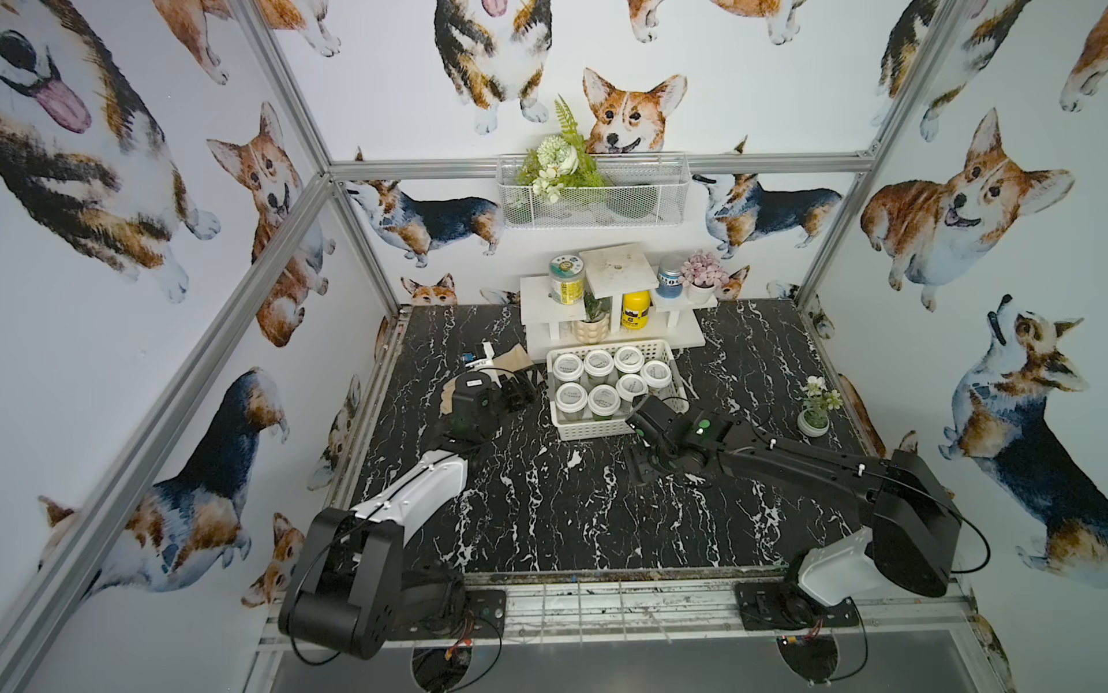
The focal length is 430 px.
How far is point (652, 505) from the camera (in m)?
0.88
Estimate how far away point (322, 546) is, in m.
0.43
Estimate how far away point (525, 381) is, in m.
0.79
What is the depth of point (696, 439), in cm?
60.1
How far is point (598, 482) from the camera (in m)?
0.90
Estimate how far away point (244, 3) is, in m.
0.70
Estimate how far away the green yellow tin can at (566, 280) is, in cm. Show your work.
Actual size ≈ 11.6 cm
Edge pixels: (566, 254), (566, 305)
Size in pixels = 305 − 254 = 51 px
Distance = focal length × actual size ÷ size in pixels = 430 × 11.6 ÷ 51 = 97.8 cm
